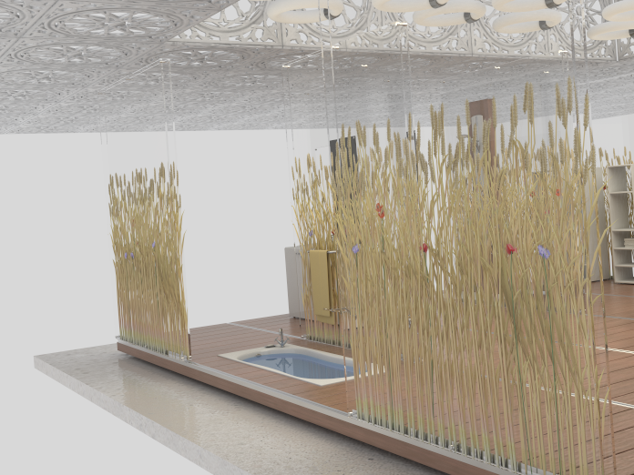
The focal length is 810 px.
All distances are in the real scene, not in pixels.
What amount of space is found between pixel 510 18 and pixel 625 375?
2950 millimetres

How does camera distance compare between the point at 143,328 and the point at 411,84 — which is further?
the point at 143,328

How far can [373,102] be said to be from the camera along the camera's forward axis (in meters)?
4.34

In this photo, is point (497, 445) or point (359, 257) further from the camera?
point (359, 257)

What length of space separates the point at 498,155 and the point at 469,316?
784 mm

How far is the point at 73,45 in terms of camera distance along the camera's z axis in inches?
270

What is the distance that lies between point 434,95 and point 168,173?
11.4 feet

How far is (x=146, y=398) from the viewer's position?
6.41m

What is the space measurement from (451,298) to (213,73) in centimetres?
563

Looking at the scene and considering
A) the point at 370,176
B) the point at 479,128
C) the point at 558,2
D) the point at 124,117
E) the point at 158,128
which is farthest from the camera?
the point at 124,117

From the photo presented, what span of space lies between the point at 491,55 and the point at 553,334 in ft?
4.07

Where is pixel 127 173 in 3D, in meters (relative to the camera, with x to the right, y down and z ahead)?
(-1.84, -0.62, 7.75)

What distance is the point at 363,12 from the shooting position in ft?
14.2

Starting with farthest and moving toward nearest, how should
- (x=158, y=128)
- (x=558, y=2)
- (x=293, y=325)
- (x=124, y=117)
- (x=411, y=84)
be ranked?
(x=293, y=325)
(x=124, y=117)
(x=158, y=128)
(x=411, y=84)
(x=558, y=2)

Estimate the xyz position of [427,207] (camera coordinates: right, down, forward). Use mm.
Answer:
(550, -153, 4038)

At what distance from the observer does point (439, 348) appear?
160 inches

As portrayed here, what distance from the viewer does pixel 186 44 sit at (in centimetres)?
721

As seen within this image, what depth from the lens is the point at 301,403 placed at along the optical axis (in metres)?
5.30

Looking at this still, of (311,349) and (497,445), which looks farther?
(311,349)

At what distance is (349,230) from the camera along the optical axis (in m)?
4.64

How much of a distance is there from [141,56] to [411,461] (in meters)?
4.83

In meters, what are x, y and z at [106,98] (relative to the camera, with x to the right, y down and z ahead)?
(-2.15, -1.41, 8.12)

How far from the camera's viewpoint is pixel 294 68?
7366 mm
